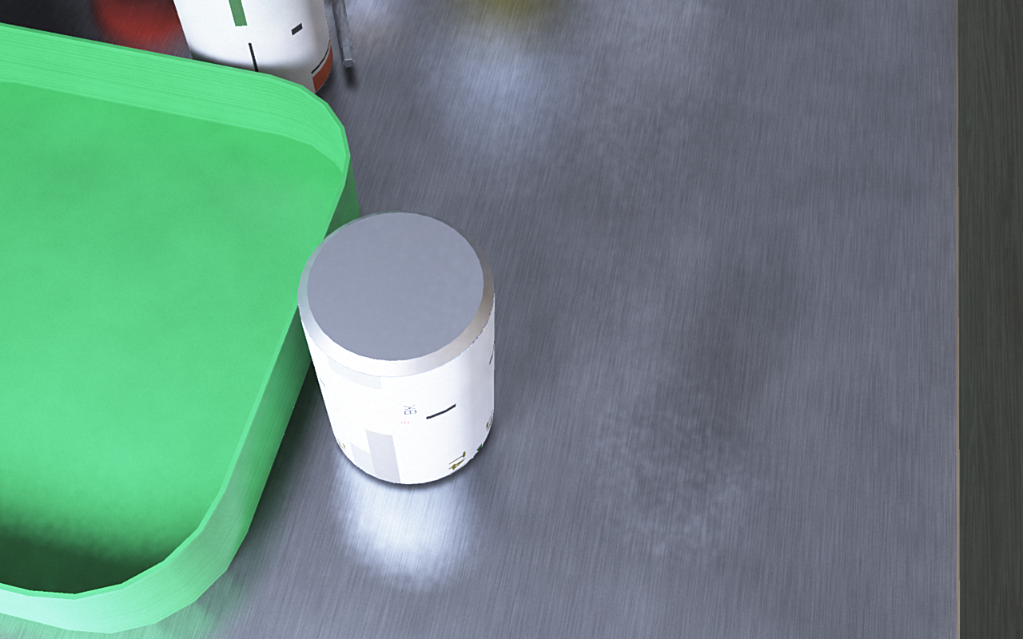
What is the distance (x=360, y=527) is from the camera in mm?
484

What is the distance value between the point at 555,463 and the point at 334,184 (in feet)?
0.620

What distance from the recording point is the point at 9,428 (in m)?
0.501

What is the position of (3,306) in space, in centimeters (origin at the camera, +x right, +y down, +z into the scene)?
(-24.3, -0.6, 53.4)

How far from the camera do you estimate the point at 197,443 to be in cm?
49.9

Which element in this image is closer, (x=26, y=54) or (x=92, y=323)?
(x=92, y=323)

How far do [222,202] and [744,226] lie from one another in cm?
26.6

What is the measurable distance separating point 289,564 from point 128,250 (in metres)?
0.185

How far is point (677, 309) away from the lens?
0.543 m

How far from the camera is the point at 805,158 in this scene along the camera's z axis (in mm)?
592

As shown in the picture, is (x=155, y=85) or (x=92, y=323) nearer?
(x=92, y=323)

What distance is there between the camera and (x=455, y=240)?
0.428 meters

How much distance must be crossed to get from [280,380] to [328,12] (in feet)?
0.844

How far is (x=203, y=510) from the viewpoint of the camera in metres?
0.483

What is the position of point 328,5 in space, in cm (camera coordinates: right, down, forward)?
(-10.6, -18.2, 64.3)

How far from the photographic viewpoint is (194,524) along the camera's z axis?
48.0 centimetres

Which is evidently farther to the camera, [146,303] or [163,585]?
[146,303]

